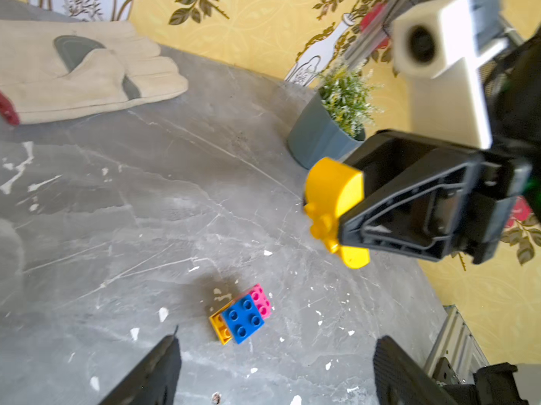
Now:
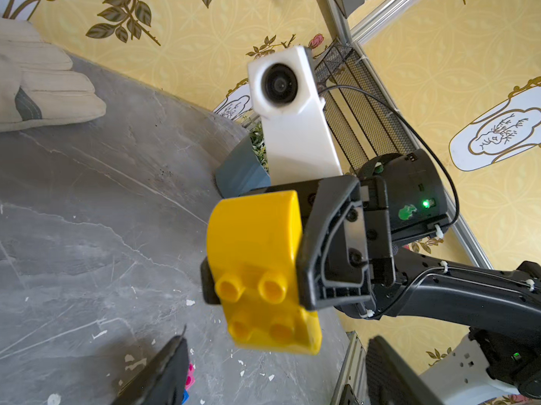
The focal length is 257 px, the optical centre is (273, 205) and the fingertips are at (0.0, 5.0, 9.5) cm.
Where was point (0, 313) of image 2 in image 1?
[124, 244]
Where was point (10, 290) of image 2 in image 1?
[129, 227]
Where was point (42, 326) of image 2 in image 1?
[152, 256]
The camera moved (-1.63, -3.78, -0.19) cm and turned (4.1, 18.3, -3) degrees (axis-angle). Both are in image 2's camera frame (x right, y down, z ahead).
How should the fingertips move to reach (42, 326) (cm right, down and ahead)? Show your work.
Same point in image 1: (152, 256)
Lens distortion: small, but non-square pixels can throw off triangulation
Estimated depth ≈ 22.8 cm
Right of the camera ≈ -20.6 cm
Down from the camera ≈ 10.2 cm
From the fingertips = (right, down, depth) − fingertips = (-20.6, 10.2, 22.8) − (0.0, 5.0, 9.5) = (-20.6, 5.2, 13.3) cm
Is that point where the fingertips would close? no
